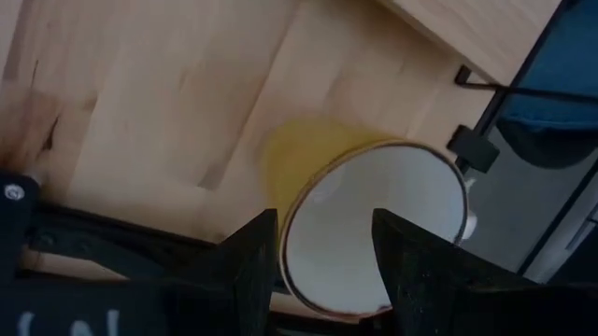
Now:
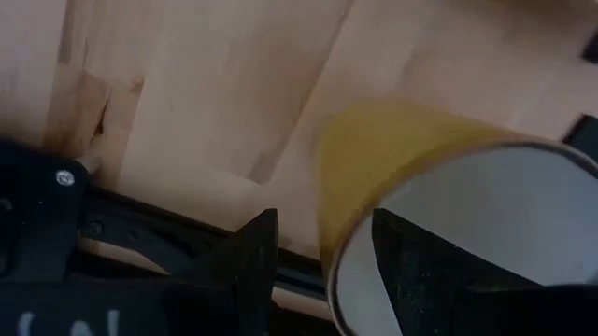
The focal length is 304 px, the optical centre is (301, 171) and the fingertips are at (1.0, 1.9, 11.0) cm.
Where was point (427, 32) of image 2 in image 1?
[347, 58]
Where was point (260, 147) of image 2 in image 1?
[209, 157]
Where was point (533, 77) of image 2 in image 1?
[425, 96]
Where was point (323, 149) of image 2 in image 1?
[266, 158]
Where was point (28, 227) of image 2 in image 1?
out of view
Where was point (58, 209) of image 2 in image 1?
[6, 223]
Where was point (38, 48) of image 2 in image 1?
out of view
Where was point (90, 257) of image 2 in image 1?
[30, 272]
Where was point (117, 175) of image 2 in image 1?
[66, 189]
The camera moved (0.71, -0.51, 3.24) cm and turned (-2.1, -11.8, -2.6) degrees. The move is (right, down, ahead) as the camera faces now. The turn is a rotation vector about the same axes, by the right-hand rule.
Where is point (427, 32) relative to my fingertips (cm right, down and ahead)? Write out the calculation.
In image 1: (347, 58)
Lens distortion: small, but the parallax is too slight for a reliable depth
Depth by eye: about 17.6 cm
Right of the camera: about 7.4 cm
Down from the camera: about -8.2 cm
From the fingertips = (right, down, depth) - fingertips = (7.4, -8.2, 17.6) - (1.0, 1.9, 11.0) = (6.4, -10.1, 6.6) cm
Would the fingertips close on that exact spot? no
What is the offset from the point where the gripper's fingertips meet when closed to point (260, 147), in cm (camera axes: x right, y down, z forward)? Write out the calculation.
In image 1: (209, 157)
Lens distortion: small
Without the rotation = (209, 157) rotated by (2.1, 11.8, 2.6) degrees = (275, 144)
Parallax in x = 275 - 260 = 15 px
Pixels from centre = 275 - 301 = -26 px
Depth = (focal length * move right - pixels from centre * move ahead) / parallax = (304 * 0.71 - (-26) * 3.24) / 15 = (215.84 - (-84.24)) / 15 = 300.08 / 15 = 20.0 cm
Right of the camera = (x - centre x) * depth / focal length = (260 - 301) * 20.0 / 304 = -2.7 cm
Down from the camera = (y - centre y) * depth / focal length = (147 - 171) * 20.0 / 304 = -1.6 cm
From the fingertips = (right, down, depth) - fingertips = (-2.7, -1.6, 20.0) - (1.0, 1.9, 11.0) = (-3.7, -3.5, 9.0) cm
Would the fingertips close on that exact spot? no
